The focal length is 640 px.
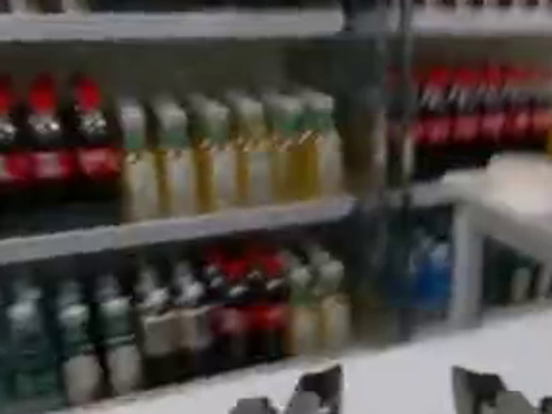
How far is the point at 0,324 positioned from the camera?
1.184 metres

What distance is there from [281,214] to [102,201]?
0.327 meters

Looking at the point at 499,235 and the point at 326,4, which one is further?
the point at 326,4

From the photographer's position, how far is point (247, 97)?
1.296 meters

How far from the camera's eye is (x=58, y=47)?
1.385 metres

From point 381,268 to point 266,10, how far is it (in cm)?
54.7

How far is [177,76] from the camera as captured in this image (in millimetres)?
1482

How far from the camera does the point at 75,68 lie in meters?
1.407

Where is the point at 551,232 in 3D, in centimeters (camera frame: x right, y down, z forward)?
(40.0, 3.6, 87.7)

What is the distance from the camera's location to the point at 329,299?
4.382 feet

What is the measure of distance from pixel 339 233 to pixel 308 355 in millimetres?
269

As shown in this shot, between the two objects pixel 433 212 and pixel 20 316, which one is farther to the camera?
pixel 433 212

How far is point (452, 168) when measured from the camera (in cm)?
139.2

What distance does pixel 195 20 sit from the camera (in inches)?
44.97

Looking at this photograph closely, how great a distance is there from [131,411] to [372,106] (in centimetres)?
83.2

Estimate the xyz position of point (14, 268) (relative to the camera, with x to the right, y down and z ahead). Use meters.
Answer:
(-0.519, 0.125, 1.353)

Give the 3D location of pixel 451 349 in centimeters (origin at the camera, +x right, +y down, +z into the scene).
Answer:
(15.6, 12.6, 54.5)

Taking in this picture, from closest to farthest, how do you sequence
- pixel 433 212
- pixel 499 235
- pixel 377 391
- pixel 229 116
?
pixel 377 391, pixel 499 235, pixel 229 116, pixel 433 212

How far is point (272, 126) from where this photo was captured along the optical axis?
1257mm

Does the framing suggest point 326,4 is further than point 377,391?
Yes

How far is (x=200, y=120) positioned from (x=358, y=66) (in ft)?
1.032

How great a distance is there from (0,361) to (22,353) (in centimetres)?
3.4

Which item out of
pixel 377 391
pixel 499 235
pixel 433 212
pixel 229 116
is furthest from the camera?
pixel 433 212
